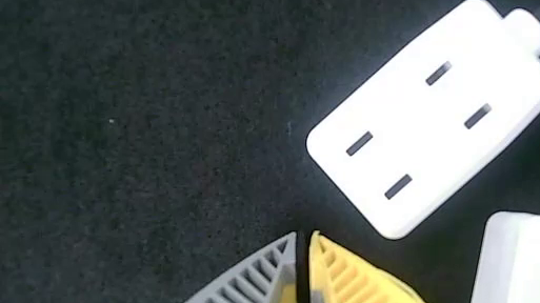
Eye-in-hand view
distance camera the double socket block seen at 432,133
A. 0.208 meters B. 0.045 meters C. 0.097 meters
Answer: C
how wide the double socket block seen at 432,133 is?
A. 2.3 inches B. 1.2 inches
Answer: B
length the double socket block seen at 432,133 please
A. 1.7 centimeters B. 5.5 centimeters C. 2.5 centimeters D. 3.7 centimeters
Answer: B
